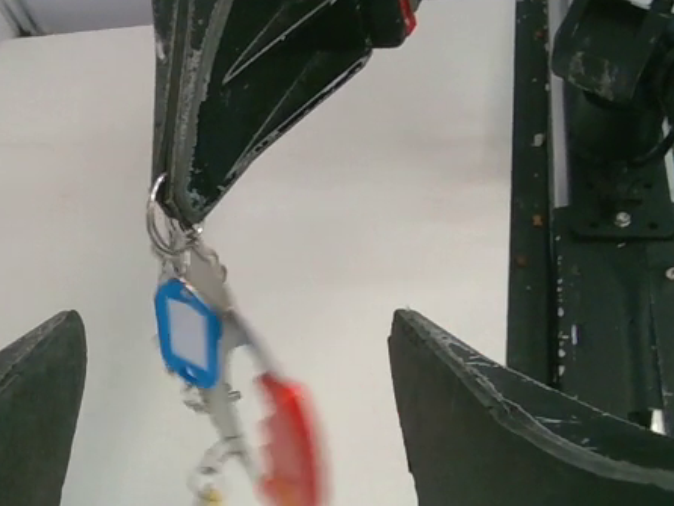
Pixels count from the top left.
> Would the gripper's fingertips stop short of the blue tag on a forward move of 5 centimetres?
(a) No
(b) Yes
(a) No
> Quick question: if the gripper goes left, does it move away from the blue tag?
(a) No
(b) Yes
(a) No
